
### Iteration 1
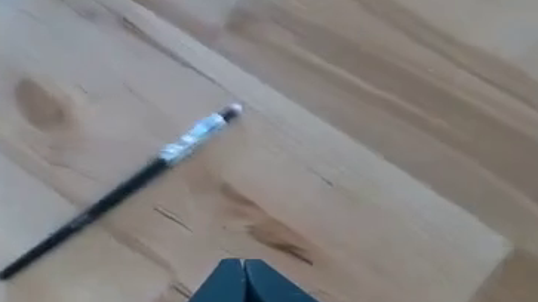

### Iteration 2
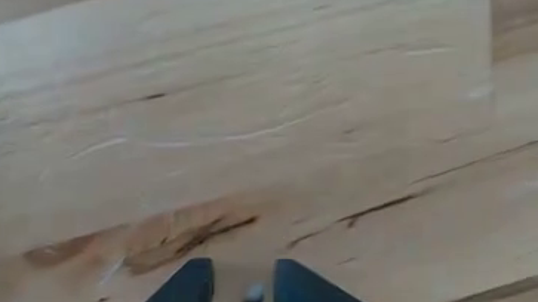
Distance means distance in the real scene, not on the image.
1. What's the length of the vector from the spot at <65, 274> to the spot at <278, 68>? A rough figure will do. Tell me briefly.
Best guess: 6 cm.

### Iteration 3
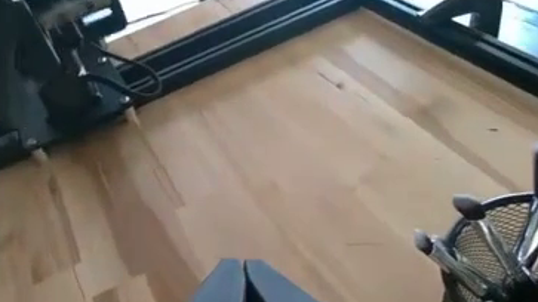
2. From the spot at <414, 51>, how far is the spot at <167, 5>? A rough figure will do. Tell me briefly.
~238 cm
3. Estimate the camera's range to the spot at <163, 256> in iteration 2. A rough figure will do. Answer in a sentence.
It's roughly 10 cm from the lens.
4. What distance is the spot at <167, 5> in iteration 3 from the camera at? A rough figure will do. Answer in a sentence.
The depth is 269 cm.
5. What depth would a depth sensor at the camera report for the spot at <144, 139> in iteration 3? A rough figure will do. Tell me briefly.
Around 49 cm.
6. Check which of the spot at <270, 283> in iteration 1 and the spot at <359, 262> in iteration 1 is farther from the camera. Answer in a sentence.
It's the spot at <359, 262> in iteration 1.
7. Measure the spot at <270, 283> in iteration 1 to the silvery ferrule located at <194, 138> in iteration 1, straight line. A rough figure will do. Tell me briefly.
About 13 cm apart.
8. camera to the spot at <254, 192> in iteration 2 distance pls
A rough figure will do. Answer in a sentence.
It's about 10 cm away.
